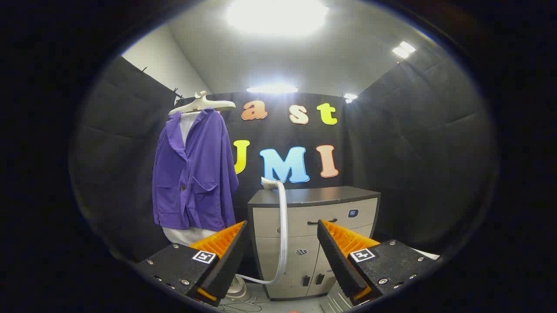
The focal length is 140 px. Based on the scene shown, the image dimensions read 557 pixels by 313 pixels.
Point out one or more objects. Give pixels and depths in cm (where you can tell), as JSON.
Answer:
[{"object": "hanger", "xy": [202, 104]}, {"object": "grey cabinet", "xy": [313, 234], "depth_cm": 46.1}, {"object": "purple jacket", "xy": [193, 174], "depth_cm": 44.8}]

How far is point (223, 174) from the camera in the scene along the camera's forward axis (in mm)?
507

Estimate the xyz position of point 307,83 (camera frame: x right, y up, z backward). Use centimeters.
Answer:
(51.9, 198.2, -266.9)

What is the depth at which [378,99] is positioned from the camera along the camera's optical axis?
0.799 metres

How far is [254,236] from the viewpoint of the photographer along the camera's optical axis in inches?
17.79

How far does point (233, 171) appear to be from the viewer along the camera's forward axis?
0.568 meters

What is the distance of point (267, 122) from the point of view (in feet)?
3.714

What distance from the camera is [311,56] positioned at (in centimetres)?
177.5

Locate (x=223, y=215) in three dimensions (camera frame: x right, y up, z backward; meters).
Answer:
(-0.228, -0.234, -0.473)

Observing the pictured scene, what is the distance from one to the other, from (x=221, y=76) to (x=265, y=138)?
8.129 ft

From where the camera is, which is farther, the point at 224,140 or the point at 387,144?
the point at 387,144

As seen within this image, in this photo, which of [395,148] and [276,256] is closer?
[276,256]

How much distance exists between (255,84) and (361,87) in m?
2.468

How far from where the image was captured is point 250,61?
76.13 inches

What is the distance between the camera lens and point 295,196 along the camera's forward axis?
24.42 inches

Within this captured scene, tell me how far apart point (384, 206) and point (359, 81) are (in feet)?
9.843

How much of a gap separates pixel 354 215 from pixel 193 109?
2.936 feet

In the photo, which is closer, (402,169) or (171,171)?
(171,171)
